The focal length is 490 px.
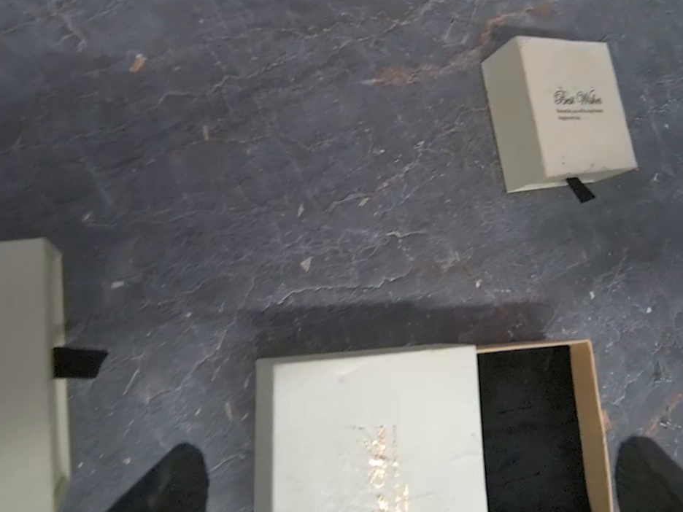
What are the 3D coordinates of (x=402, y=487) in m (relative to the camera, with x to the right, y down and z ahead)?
(0.026, 0.086, 0.206)

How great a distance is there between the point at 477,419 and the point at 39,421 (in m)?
0.161

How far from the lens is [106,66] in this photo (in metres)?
0.218

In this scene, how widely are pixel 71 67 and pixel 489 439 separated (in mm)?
241

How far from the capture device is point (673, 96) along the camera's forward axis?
1.173ft

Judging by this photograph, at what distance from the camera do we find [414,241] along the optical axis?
259 mm

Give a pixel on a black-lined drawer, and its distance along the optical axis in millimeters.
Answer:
[533, 446], 246 millimeters

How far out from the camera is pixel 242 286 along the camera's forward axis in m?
0.227

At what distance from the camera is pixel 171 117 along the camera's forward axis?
22.5 centimetres

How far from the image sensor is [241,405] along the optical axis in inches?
8.74

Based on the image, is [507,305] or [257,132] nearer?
[257,132]

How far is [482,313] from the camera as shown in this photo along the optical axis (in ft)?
0.879

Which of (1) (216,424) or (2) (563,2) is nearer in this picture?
(1) (216,424)

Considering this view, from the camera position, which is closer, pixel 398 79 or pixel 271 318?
pixel 271 318

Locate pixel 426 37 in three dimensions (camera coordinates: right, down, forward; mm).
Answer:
(51, -123, 278)

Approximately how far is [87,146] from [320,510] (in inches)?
6.40

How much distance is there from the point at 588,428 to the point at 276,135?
21.4cm

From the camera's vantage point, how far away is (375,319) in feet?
0.807
